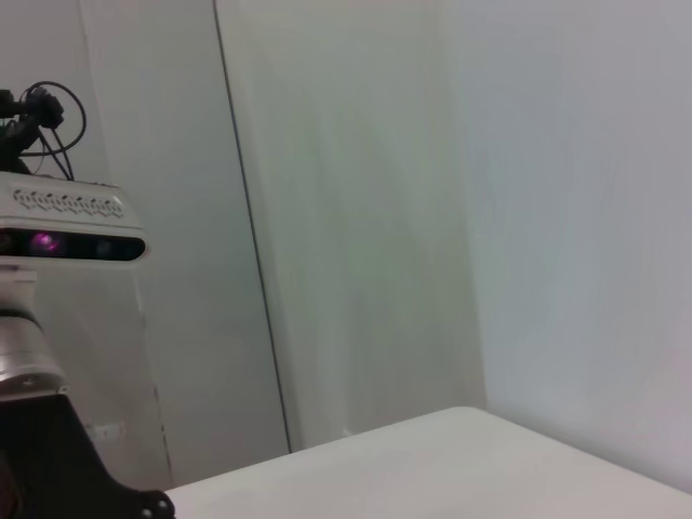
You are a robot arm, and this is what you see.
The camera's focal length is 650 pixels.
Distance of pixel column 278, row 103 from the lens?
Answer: About 159.9 cm.
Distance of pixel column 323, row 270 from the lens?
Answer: About 154.4 cm.
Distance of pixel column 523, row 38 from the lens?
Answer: About 61.5 cm.
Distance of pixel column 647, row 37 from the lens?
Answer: About 49.6 cm.
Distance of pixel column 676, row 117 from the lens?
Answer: About 48.6 cm.
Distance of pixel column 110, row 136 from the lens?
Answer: About 182.0 cm.
